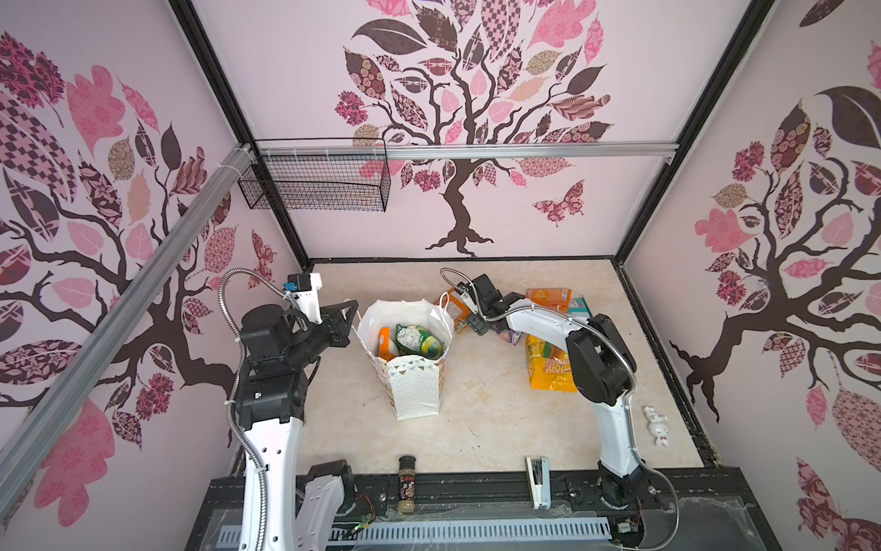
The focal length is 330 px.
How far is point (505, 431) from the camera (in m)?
0.851
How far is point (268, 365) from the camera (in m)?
0.490
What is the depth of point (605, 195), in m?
1.112
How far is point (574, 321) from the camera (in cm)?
59.8
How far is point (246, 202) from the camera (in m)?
0.863
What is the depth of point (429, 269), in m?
1.210
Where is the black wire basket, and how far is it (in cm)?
(296, 179), 97.4 cm
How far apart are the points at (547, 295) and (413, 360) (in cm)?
56.3
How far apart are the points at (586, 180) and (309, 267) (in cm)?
100.1
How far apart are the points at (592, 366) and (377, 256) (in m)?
0.919
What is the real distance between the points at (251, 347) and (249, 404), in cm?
7.6
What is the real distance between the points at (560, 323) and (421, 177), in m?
0.660
